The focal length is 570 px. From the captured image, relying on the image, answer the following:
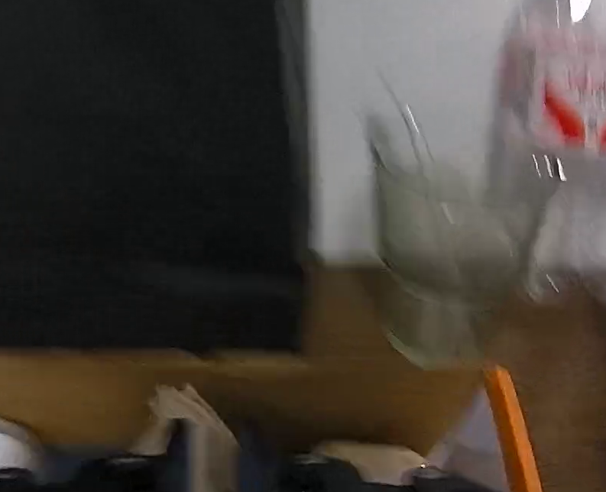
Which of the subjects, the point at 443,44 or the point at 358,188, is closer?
the point at 443,44

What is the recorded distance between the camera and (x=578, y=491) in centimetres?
21.0

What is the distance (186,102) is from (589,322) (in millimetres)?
247

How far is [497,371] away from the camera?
180mm

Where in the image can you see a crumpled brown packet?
(205,458)

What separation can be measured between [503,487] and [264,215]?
0.128 m

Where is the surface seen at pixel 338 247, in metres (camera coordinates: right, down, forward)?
(0.021, 0.001, 0.346)

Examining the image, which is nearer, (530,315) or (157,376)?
(157,376)

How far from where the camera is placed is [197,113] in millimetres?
195

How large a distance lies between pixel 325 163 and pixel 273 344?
117 mm

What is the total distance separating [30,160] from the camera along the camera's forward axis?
213 mm

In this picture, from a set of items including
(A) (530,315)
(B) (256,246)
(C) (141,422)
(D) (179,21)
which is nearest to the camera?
(D) (179,21)

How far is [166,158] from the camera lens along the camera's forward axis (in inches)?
8.13

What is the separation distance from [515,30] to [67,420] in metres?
0.276

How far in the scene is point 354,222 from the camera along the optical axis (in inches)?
13.30

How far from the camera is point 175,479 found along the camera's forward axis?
93 millimetres

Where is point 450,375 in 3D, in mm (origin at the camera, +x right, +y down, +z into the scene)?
(51, 43, 186)

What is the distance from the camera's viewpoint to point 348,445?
19.7 centimetres
